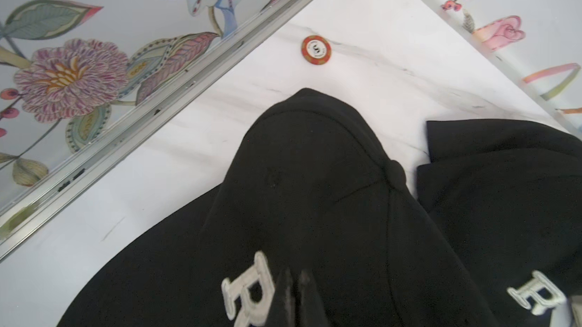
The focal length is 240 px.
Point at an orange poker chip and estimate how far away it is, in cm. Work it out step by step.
Location: (316, 50)
Endpoints: (301, 50), (331, 50)
Size in pixels = 331 − 301 = 30 px
Actual size ≈ 3.9 cm
Distance from the camera = focal length × actual size / size in pixels = 240 × 3.9 / 30 = 31.2 cm
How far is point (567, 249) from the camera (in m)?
0.198
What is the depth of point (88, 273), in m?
0.200
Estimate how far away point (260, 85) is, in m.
0.278
